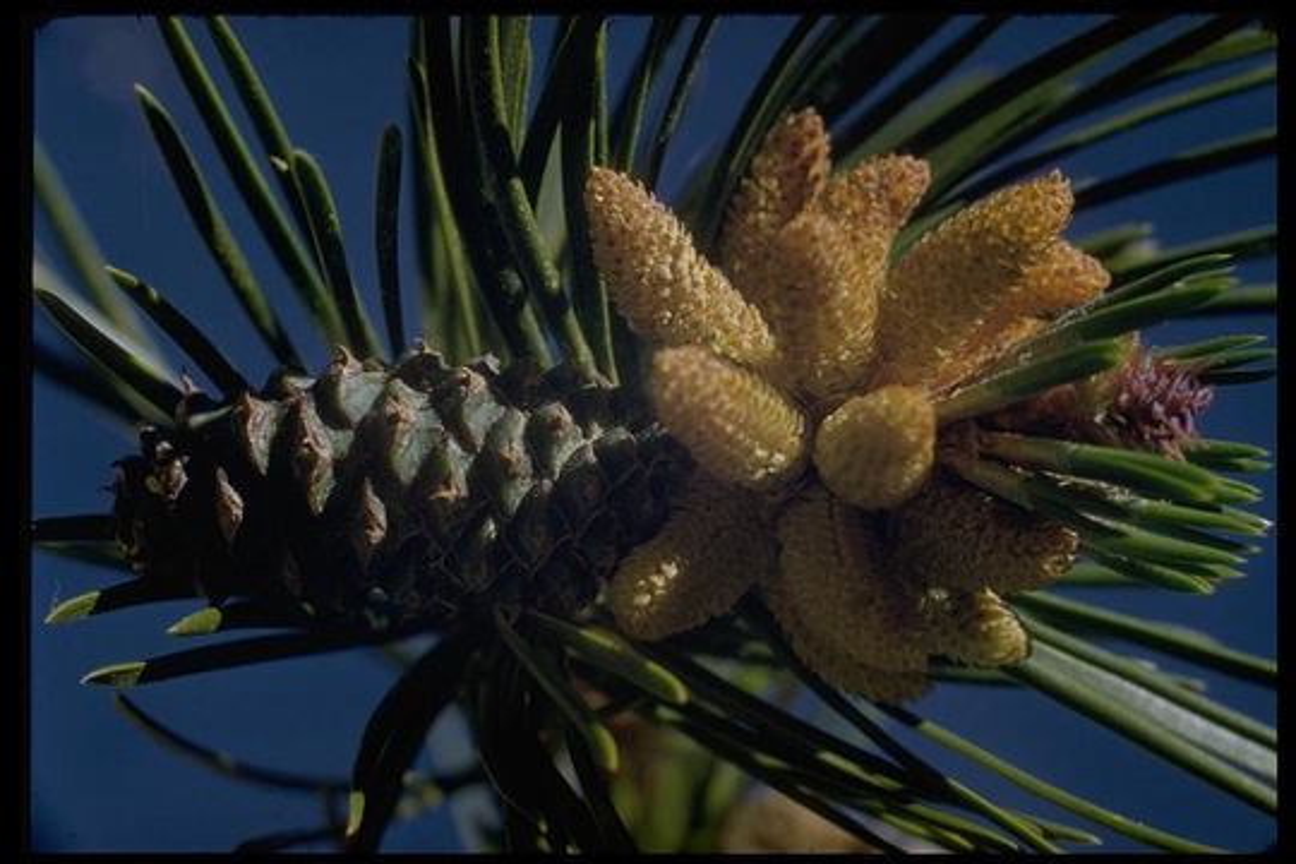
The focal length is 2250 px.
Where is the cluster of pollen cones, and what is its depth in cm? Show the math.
Pixel: (836, 404)
Opposite edges: (802, 111), (874, 697)
Size in the image = sqrt((874 - 802)^2 + (697 - 111)^2) = 590 px
True size ≈ 3.7 cm
Distance from the camera = focal length * true size / size in the image = 2250 * 3.7 / 590 = 14.1 cm
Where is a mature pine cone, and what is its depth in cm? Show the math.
Pixel: (399, 490)
Opposite edges: (116, 510), (687, 471)
Size in the image = sqrt((687 - 116)^2 + (510 - 471)^2) = 572 px
True size ≈ 3.8 cm
Distance from the camera = focal length * true size / size in the image = 2250 * 3.8 / 572 = 14.9 cm
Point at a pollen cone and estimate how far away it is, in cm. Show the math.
Pixel: (966, 274)
Opposite edges: (874, 382), (1062, 176)
Size in the image = sqrt((1062 - 874)^2 + (382 - 176)^2) = 279 px
True size ≈ 1.7 cm
Distance from the camera = focal length * true size / size in the image = 2250 * 1.7 / 279 = 13.7 cm
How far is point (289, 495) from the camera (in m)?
0.147
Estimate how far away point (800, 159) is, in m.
0.145
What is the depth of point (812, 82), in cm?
16.9
